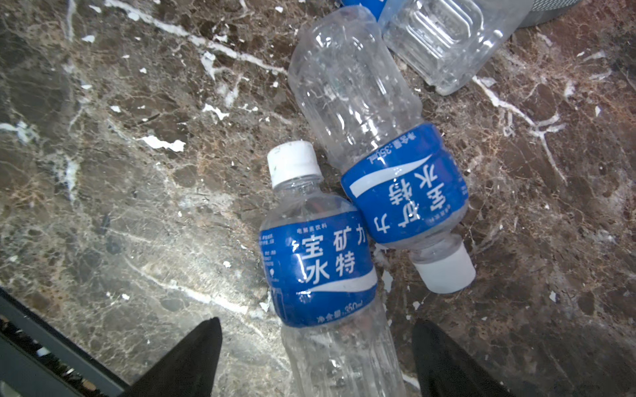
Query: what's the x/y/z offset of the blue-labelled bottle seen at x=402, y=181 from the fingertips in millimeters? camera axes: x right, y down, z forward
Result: 45, -62, 18
